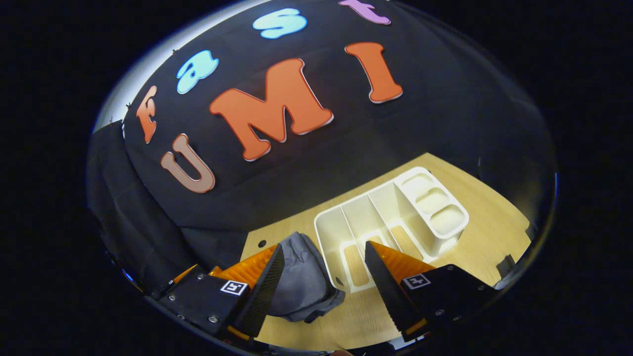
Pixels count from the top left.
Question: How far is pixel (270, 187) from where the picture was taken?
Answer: Around 61.3cm

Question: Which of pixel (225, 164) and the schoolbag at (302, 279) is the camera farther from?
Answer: Pixel (225, 164)

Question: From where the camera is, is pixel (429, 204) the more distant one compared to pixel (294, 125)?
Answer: No

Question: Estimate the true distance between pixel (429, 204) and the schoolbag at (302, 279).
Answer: Around 44.7cm

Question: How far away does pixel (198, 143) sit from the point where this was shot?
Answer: Around 47.3cm

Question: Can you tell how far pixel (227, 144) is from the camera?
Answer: Around 49.5cm

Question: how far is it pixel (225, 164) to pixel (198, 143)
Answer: Around 15.4cm

